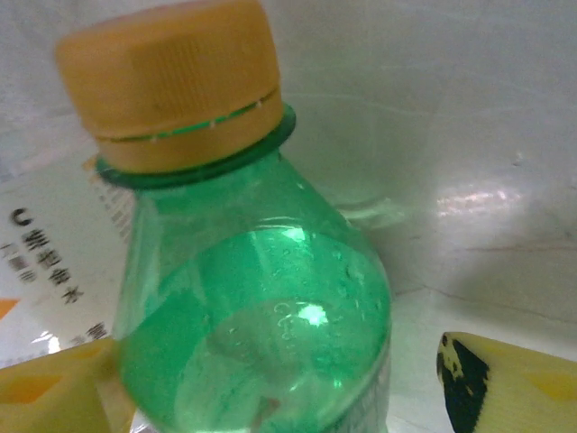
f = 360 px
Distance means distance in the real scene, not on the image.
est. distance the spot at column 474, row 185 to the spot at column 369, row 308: 3.8 cm
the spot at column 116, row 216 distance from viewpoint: 9.6 cm
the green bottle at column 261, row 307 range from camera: 8.0 cm
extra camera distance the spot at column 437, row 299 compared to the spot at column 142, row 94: 3.0 cm
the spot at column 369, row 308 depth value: 8.9 cm
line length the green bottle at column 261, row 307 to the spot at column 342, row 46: 5.7 cm
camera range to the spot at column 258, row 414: 7.7 cm
